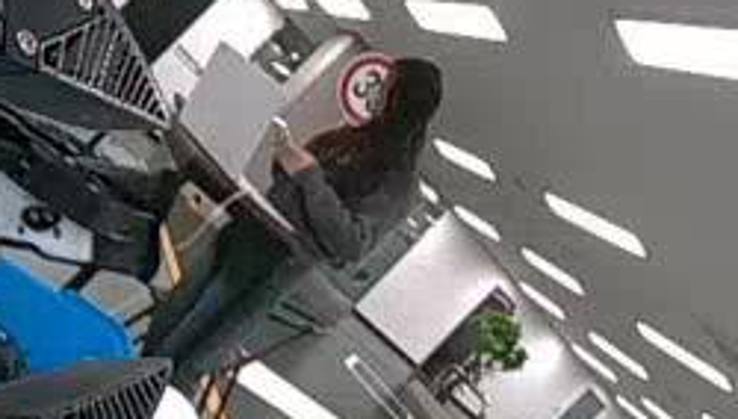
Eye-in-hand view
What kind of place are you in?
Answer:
An indoor office or lab-like space
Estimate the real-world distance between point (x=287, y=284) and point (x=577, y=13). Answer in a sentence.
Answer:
Point (x=287, y=284) and point (x=577, y=13) are 2.40 m apart.
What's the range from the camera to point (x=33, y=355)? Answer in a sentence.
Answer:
The z-distance from the camera to point (x=33, y=355) is 0.62 m.
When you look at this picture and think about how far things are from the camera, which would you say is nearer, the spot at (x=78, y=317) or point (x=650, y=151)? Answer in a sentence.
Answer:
Of the spot at (x=78, y=317) and point (x=650, y=151), the one in front from the camera's view is the spot at (x=78, y=317).
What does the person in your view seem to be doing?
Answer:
Using a laptop
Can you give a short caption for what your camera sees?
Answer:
Tilted view of a long-haired person at a laptop
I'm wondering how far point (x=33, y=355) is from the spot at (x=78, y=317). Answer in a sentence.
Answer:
The Euclidean distance from the spot at (x=78, y=317) to point (x=33, y=355) measures 0.05 m.
